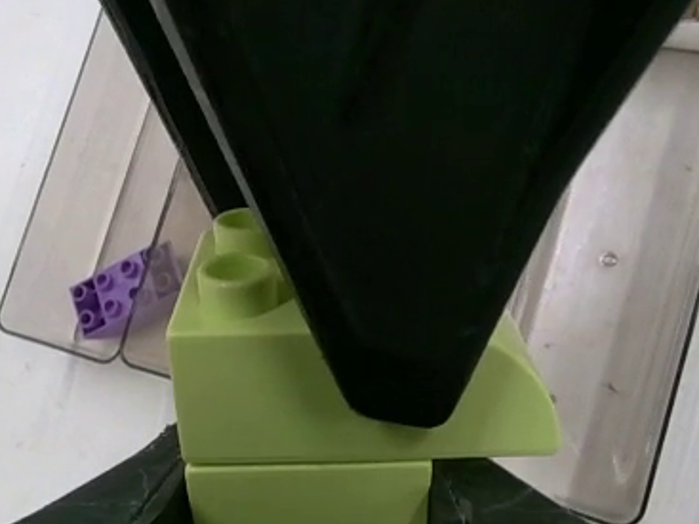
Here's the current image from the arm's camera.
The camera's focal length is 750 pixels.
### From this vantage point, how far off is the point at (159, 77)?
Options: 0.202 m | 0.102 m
0.102 m

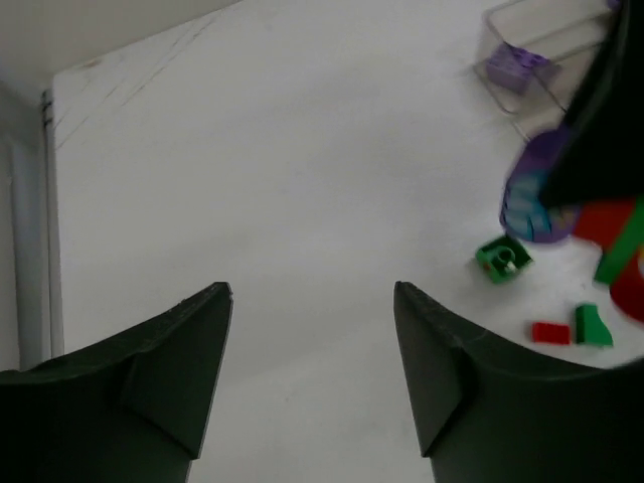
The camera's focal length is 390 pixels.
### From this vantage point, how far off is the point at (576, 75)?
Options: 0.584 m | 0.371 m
0.371 m

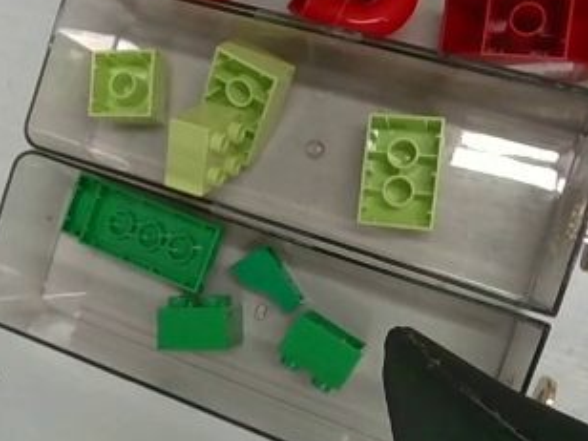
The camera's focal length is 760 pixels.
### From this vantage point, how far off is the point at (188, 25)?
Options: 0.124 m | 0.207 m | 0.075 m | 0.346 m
0.346 m

